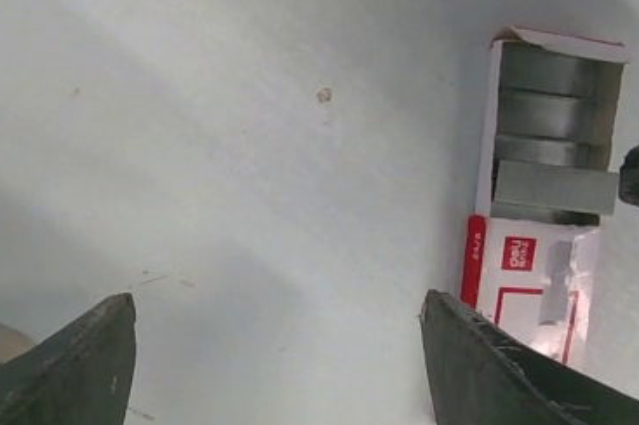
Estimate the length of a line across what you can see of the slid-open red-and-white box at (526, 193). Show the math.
Actual size ≈ 4.2 cm
Endpoints: (477, 187), (611, 204)
Size in the image = √((611 − 477)² + (204 − 187)²) = 135 px
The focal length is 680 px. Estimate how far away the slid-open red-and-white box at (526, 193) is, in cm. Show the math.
Distance = focal length × actual size ÷ size in the image = 680 × 4.2 ÷ 135 = 21.2 cm
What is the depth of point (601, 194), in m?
0.20
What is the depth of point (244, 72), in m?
0.19
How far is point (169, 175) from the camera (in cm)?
18.8
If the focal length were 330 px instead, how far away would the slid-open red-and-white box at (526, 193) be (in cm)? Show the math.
Distance = focal length × actual size ÷ size in the image = 330 × 4.2 ÷ 135 = 10.3 cm
